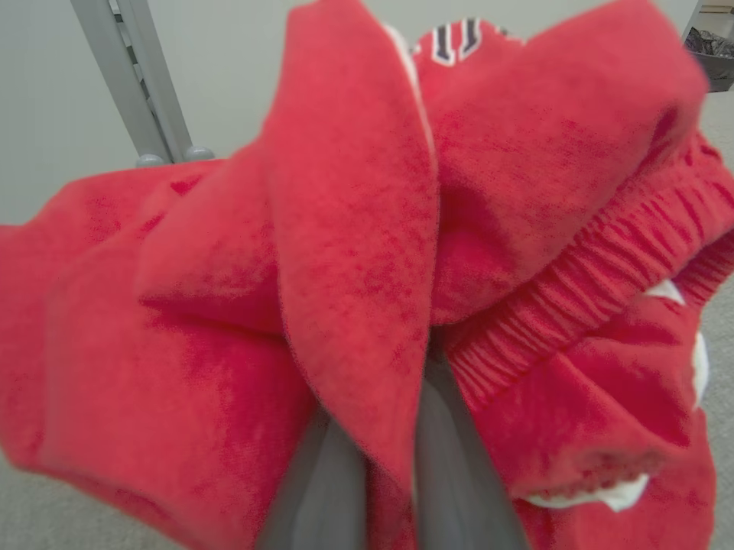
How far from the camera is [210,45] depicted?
480 millimetres

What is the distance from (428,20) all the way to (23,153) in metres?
0.585

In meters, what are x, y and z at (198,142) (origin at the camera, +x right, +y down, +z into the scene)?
(-0.249, -0.196, 0.554)

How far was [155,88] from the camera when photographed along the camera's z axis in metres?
0.489

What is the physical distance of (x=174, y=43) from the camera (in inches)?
18.25

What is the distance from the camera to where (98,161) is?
1.709ft

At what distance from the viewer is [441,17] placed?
54.2 centimetres

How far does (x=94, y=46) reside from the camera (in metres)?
0.438

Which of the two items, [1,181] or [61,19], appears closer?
[61,19]

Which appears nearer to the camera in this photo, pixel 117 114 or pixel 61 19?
pixel 61 19

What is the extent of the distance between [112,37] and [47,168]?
7.93 inches

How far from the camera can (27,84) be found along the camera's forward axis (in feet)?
1.430

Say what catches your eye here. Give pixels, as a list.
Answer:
- dark waste bin [718, 50]

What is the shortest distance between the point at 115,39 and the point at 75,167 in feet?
0.605

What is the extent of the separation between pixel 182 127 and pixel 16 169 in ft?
0.720

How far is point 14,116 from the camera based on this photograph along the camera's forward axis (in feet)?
1.477

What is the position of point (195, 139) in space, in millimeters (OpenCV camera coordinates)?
(-251, -199, 550)
